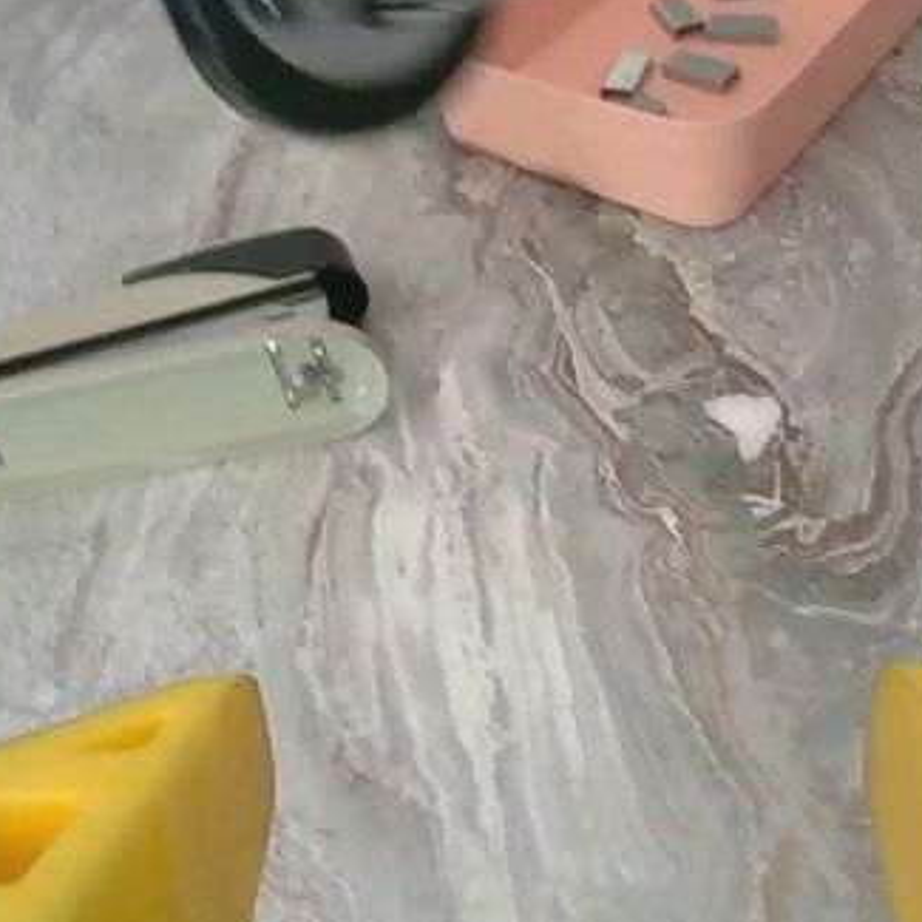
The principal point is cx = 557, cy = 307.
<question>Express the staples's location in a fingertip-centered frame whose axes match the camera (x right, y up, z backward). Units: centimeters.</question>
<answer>[4.9, 11.8, -30.2]</answer>
